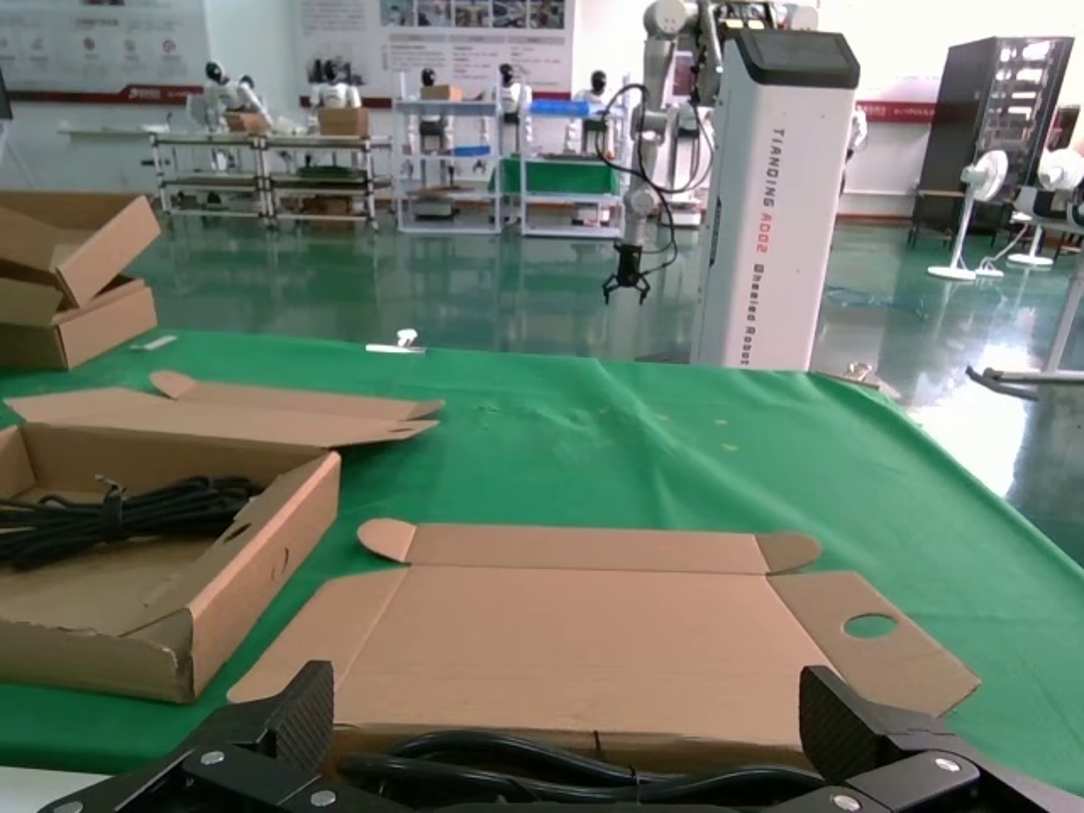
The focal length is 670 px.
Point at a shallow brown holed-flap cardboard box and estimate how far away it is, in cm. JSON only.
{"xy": [652, 647], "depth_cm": 31.9}
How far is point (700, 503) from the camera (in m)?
0.486
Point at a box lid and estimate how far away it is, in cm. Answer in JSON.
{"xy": [193, 407], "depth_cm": 53.4}
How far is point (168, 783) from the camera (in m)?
0.098
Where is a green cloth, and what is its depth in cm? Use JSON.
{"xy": [544, 439], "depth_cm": 58.2}
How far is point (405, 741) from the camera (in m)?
0.252
